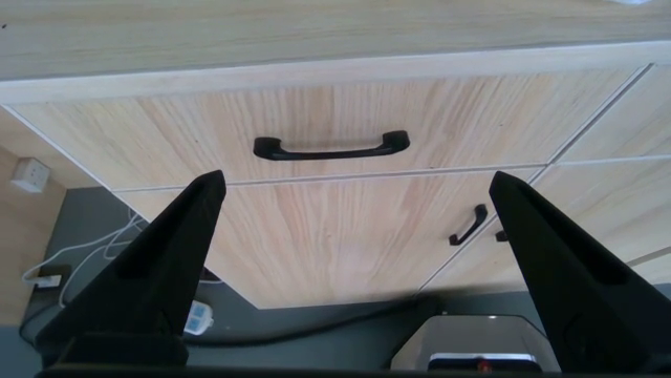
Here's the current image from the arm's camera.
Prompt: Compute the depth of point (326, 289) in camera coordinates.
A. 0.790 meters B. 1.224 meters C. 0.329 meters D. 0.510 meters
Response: A. 0.790 meters

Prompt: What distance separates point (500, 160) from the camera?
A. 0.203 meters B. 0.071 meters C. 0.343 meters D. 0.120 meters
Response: C. 0.343 meters

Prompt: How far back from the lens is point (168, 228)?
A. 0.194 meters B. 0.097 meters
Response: B. 0.097 meters

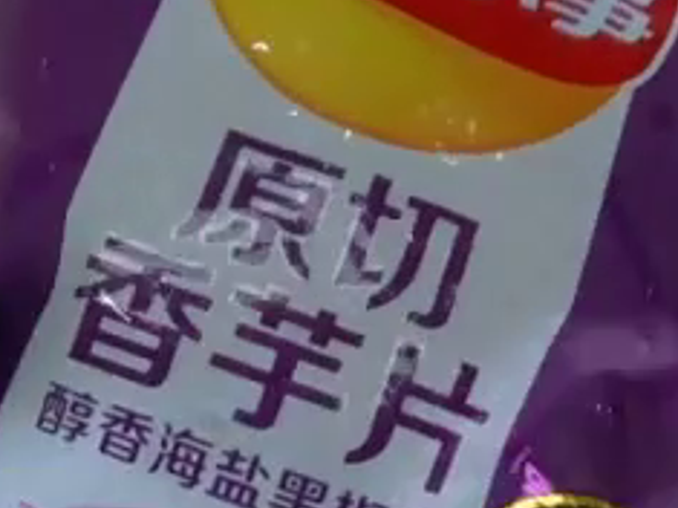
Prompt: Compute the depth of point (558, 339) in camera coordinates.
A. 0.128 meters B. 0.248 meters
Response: A. 0.128 meters

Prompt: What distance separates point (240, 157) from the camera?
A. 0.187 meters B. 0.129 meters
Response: B. 0.129 meters

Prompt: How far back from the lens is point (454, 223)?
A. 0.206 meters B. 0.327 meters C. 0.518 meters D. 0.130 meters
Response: D. 0.130 meters

